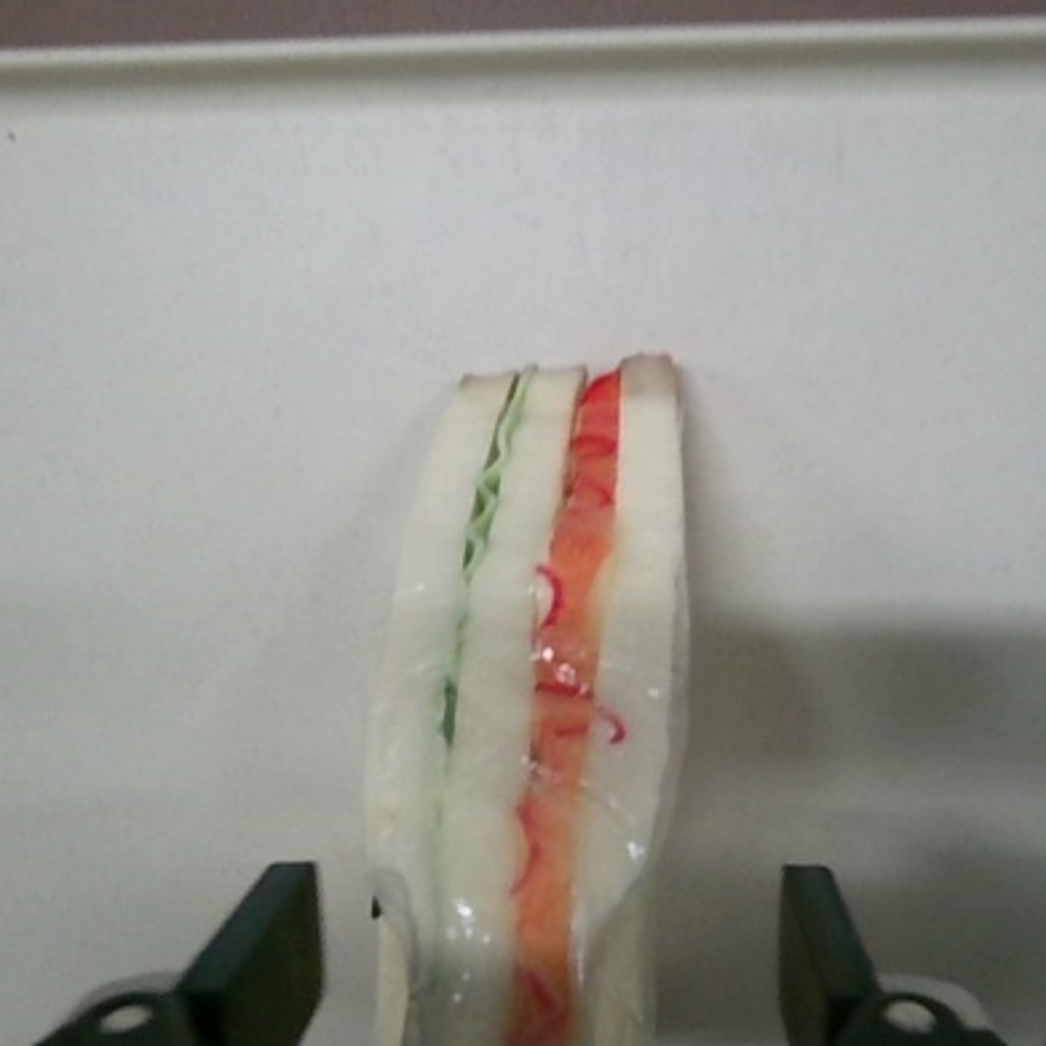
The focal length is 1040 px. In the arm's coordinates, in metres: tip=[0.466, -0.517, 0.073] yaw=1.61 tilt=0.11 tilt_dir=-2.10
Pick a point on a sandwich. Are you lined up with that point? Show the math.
Sandwich: at (533, 766)
Spot straight below the gripper: (556, 899)
Offset right in the image ≈ -0.002 m
Offset up in the image ≈ 0.023 m
Image right, in the arm's axes = (cos(yaw), sin(yaw)) = (cos(1.61), sin(1.61)) = (-0.039, 0.999)
Image up, in the arm's axes = (-sin(yaw), cos(yaw)) = (-0.999, -0.039)
Move = offset right × image right + offset up × image up = -0.002 × (-0.039, 0.999) + 0.023 × (-0.999, -0.039) = (-0.023, -0.003) m
Target = tip + move = (0.466, -0.517) + (-0.023, -0.003) = (0.443, -0.520) m
Length of the move = √((-0.023)² + (-0.003)²) = 0.023 m
Lined up (within 0.02 m)? 0.023 ≥ 0.02, so no
